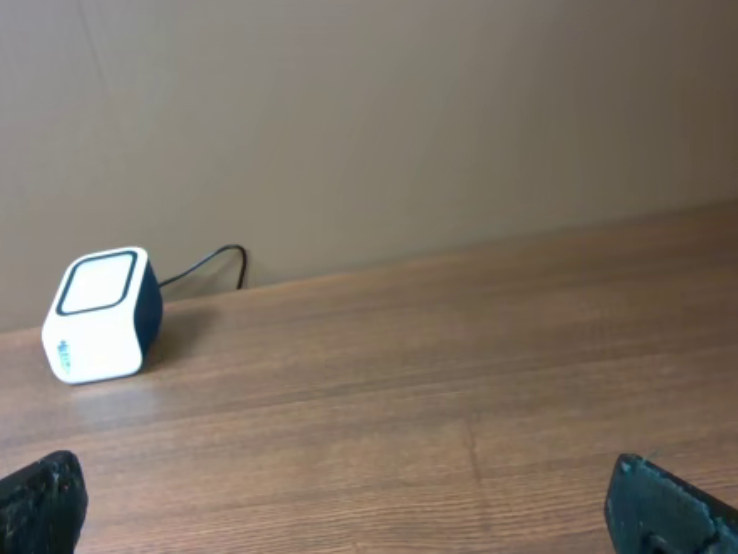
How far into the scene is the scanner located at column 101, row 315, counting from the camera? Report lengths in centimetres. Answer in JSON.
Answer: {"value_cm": 48.6}
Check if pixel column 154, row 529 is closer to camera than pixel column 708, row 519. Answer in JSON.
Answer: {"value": false}
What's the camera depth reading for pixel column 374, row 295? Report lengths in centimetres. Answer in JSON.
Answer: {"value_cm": 57.2}
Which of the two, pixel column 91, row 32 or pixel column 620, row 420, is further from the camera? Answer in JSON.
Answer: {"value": "pixel column 91, row 32"}
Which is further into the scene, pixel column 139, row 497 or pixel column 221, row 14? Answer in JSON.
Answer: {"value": "pixel column 221, row 14"}
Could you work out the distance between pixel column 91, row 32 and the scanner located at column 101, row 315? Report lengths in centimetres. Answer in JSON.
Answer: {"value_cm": 27.8}
